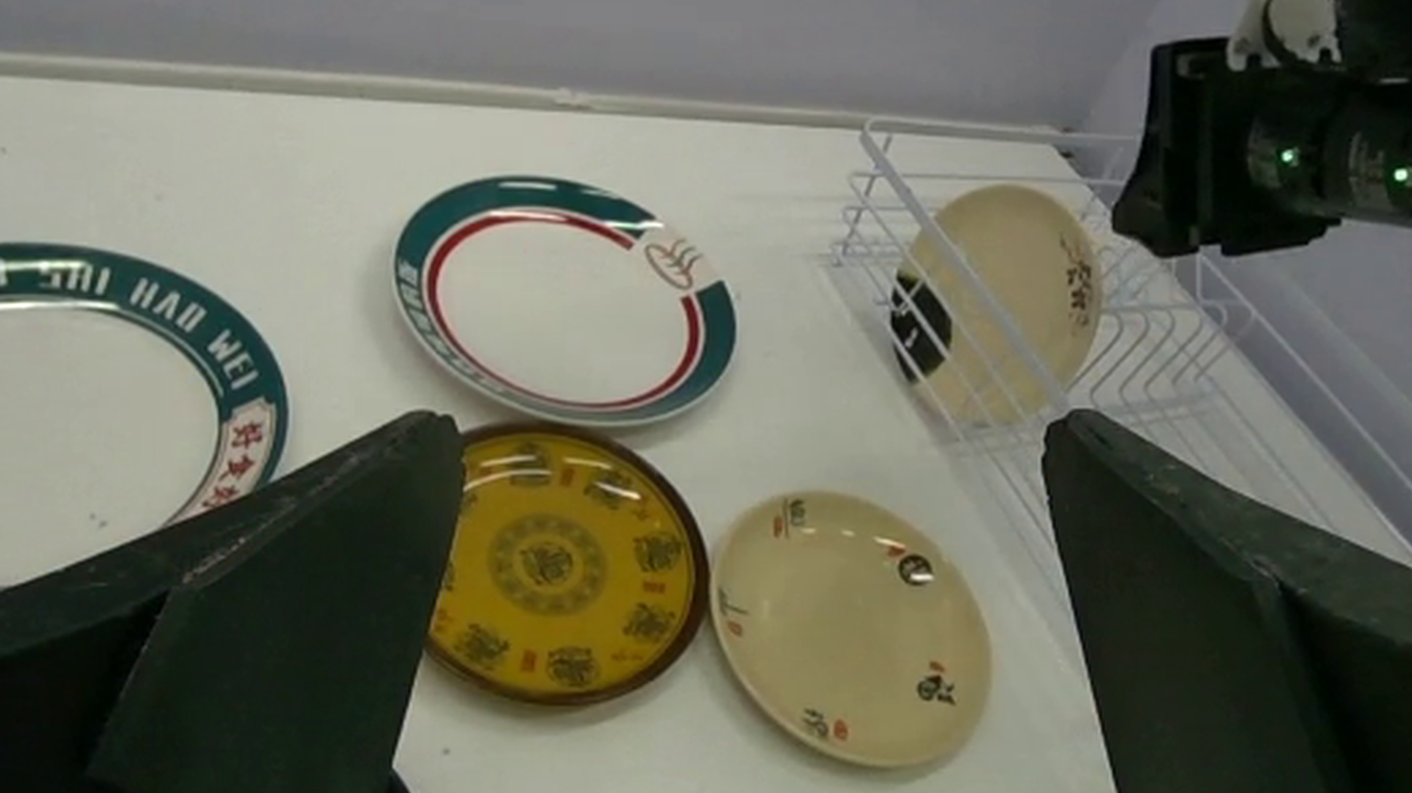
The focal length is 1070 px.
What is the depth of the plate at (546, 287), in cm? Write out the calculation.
Real size ≈ 19.5 cm
Opposite edges: (399, 246), (730, 356)
Size in the image = √((730 - 399)² + (356 - 246)²) = 349 px
Distance from the camera = focal length × real size / size in the image = 1070 × 19.5 / 349 = 59.8 cm
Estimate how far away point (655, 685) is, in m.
0.475
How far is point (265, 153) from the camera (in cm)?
62.1
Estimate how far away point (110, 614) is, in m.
0.078
